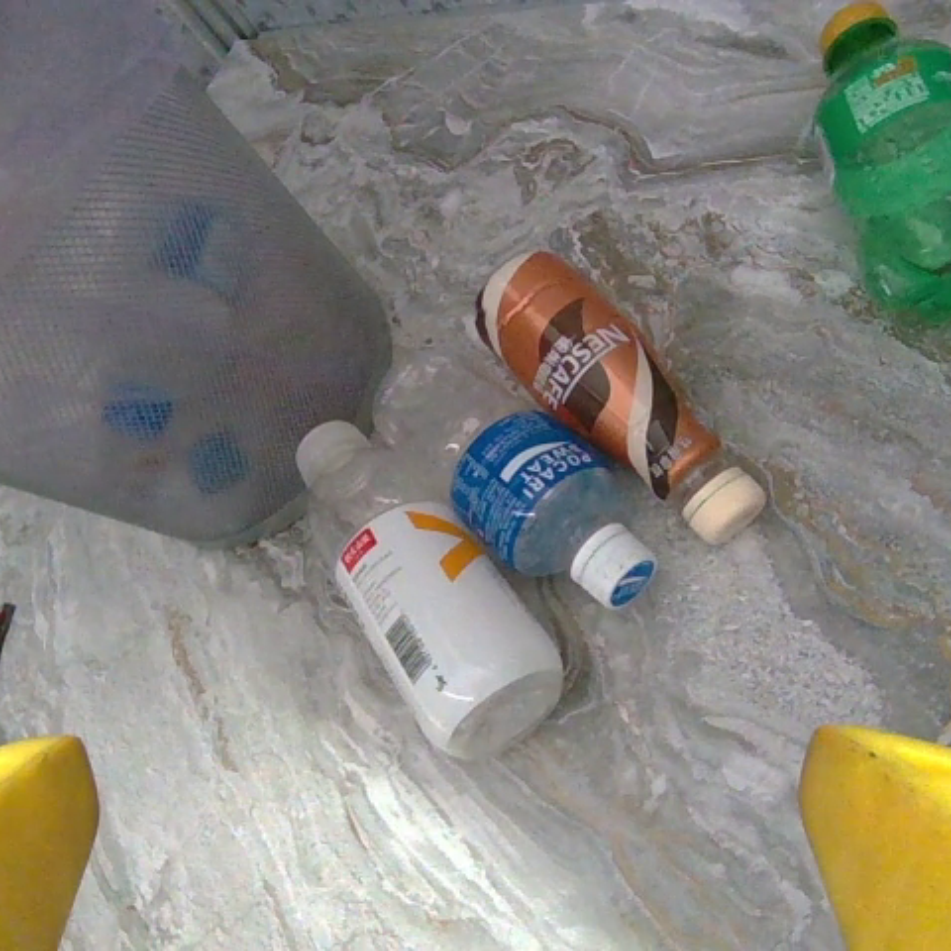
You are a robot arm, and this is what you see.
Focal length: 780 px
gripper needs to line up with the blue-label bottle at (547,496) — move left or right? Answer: Right
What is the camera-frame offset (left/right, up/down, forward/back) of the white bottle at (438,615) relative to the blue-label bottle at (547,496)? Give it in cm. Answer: 4.5 centimeters to the left; 4.9 centimeters down; 0.4 centimeters back
